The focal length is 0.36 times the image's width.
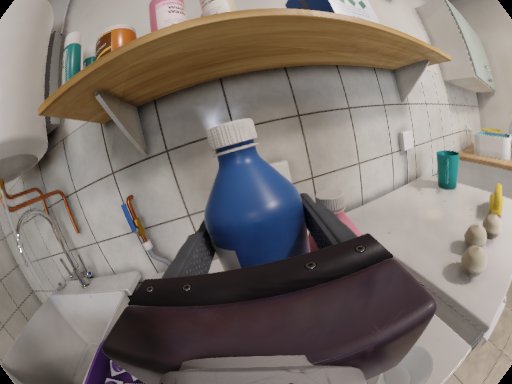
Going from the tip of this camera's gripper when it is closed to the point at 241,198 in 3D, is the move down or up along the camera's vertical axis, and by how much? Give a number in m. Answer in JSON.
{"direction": "up", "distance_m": 0.020}

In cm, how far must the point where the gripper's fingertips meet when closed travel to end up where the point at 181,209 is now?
40.6

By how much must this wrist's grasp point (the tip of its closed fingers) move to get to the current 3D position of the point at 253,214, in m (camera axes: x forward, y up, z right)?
(-0.066, 0.010, -0.003)

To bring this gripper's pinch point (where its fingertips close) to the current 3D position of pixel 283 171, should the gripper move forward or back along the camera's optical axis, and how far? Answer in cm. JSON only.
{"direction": "forward", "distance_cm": 33.3}

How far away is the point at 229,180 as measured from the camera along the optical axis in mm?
129

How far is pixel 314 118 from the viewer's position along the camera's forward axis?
0.53m

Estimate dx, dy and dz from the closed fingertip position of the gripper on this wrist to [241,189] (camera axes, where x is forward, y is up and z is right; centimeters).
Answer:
(-6.0, 2.6, -1.1)

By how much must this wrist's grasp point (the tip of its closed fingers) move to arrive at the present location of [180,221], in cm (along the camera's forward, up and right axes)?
(34.5, -6.5, -23.1)

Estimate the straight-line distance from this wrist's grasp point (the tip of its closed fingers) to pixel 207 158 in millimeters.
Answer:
367

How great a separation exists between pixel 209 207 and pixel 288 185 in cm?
6.2

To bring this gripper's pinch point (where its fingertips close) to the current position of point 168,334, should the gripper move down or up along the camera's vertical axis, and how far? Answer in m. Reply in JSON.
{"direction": "down", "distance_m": 0.021}

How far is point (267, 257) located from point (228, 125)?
0.10 m

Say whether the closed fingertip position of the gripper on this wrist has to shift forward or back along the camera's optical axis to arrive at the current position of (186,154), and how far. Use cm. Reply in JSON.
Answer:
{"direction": "forward", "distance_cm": 30.6}

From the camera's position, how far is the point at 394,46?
0.30 m

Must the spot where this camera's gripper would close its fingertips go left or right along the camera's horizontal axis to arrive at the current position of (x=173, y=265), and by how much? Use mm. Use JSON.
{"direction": "left", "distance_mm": 54}

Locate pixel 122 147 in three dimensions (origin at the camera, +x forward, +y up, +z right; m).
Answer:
(0.446, 0.133, -0.399)

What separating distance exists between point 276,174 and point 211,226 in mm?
62

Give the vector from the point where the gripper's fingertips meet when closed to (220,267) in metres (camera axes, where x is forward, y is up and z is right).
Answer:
(0.310, -0.191, -0.102)

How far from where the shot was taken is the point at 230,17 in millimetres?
196

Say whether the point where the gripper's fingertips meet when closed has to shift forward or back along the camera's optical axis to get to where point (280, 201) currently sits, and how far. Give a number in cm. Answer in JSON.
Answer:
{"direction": "back", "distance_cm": 6.0}
